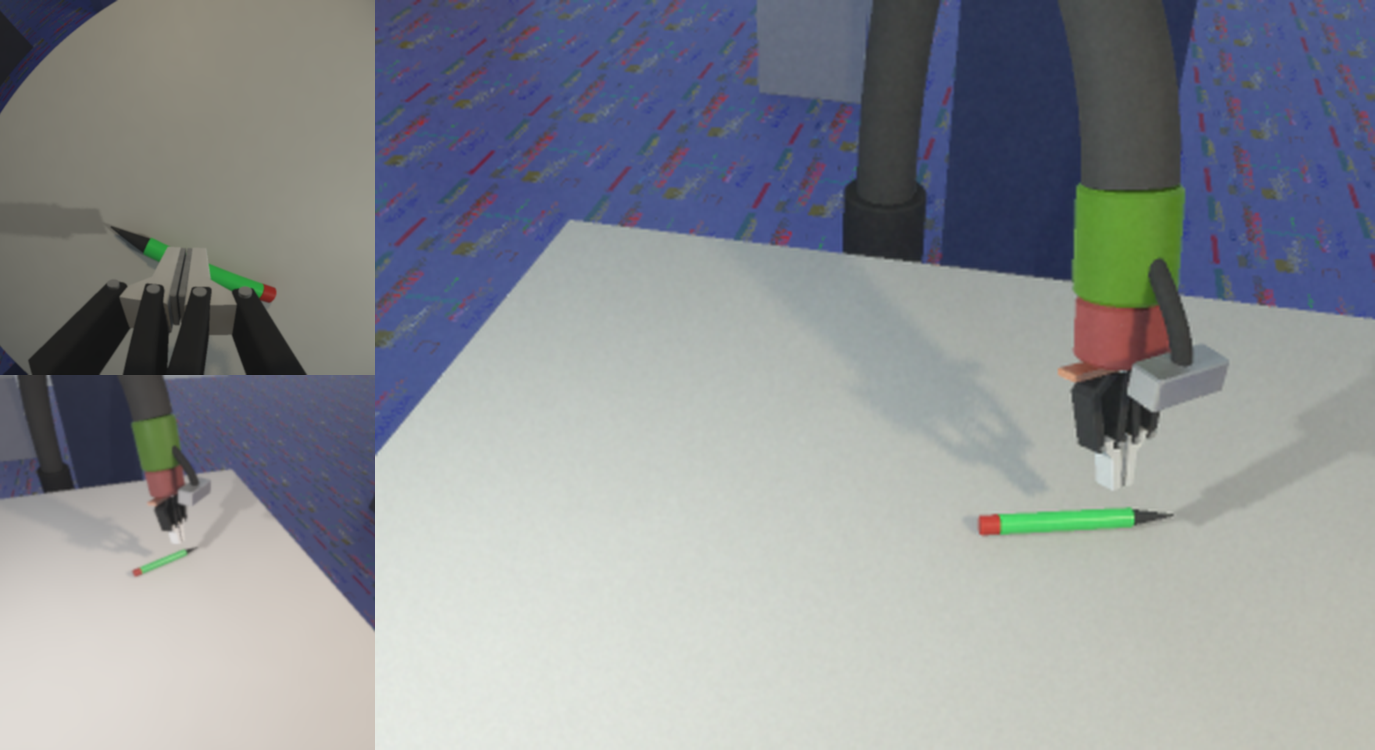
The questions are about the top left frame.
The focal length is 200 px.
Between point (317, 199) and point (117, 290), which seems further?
point (317, 199)

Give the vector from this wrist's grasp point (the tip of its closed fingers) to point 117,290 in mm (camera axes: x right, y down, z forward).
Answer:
(-24, -3, -36)

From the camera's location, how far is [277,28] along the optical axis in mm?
168

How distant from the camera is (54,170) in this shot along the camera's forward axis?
0.519 ft

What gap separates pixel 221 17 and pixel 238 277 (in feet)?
0.87

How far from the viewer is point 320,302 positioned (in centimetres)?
15.2

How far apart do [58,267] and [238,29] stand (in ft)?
1.00

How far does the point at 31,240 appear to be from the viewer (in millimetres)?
155

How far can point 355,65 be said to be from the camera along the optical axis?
167 millimetres

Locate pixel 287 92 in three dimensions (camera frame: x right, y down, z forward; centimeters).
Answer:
(9.6, -9.4, 16.3)

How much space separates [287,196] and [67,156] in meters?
0.20

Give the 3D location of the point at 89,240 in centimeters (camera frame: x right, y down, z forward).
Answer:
(-8.5, 4.6, 15.5)

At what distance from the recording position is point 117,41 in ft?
0.54

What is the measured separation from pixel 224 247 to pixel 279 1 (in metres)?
0.32

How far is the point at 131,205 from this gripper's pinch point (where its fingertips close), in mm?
79

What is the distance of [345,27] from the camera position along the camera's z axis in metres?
0.17

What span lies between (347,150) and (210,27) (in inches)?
7.82

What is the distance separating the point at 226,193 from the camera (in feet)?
0.52

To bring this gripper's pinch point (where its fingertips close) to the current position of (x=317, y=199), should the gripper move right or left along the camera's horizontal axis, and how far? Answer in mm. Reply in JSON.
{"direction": "right", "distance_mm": 121}

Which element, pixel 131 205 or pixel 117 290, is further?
pixel 131 205

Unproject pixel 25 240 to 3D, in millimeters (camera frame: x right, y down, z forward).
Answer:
(-167, 54, 155)

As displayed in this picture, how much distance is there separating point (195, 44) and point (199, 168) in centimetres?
12.9

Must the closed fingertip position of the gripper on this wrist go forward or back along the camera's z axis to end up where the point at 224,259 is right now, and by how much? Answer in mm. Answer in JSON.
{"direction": "forward", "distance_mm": 58}

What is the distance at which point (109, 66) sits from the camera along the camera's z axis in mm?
164
